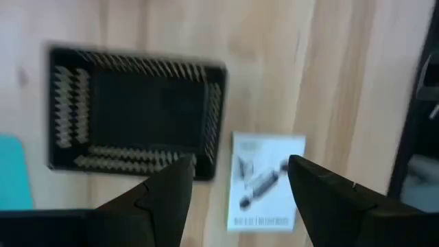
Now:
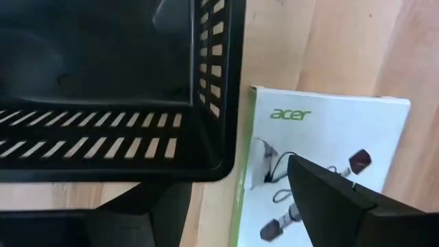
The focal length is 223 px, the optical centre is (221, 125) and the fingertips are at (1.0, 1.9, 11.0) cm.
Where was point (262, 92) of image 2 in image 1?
[236, 134]
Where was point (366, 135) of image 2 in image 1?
[286, 154]
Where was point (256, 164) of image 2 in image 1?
[236, 169]
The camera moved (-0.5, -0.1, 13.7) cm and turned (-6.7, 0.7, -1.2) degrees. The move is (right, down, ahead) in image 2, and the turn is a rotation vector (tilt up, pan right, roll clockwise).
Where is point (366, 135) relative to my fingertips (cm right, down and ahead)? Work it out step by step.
Match in image 1: (286, 154)
Lens distortion: small
With the camera's turn undone = (286, 154) rotated by (6.7, -0.7, 1.2) degrees = (282, 129)
Disparity in x = 282 - 366 = -84 px
Pixels from centre = 282 - 221 = 61 px
Depth = (focal length · move right - pixels from centre · move ahead) / disparity = (223 · (-0.5) - 61 · 13.7) / (-84) = (-111.5 - 835.7) / (-84) = -947.2 / (-84) = 11.3 cm
Right of the camera = (x - centre x) · depth / focal length = (366 - 221) · 11.3 / 223 = 7.3 cm
Down from the camera = (y - centre y) · depth / focal length = (135 - 125) · 11.3 / 223 = 0.5 cm
Offset = (right, down, depth) - fingertips = (7.3, 0.5, 11.3) - (1.0, 1.9, 11.0) = (6.3, -1.4, 0.3) cm
Is that point where the fingertips would close? no
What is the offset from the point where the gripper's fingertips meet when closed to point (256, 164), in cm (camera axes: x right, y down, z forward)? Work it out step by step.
Match in image 1: (236, 169)
Lens distortion: small
With the camera's turn undone = (236, 169) rotated by (6.7, -0.7, 1.2) degrees = (232, 143)
Disparity in x = 232 - 256 = -24 px
Pixels from centre = 232 - 221 = 11 px
Depth = (focal length · move right - pixels from centre · move ahead) / disparity = (223 · (-0.5) - 11 · 13.7) / (-24) = (-111.5 - 150.7) / (-24) = -262.2 / (-24) = 10.9 cm
Right of the camera = (x - centre x) · depth / focal length = (256 - 221) · 10.9 / 223 = 1.7 cm
Down from the camera = (y - centre y) · depth / focal length = (164 - 125) · 10.9 / 223 = 1.9 cm
Offset = (right, down, depth) - fingertips = (1.7, 1.9, 10.9) - (1.0, 1.9, 11.0) = (0.7, 0.0, -0.1) cm
Is that point where the fingertips would close? yes
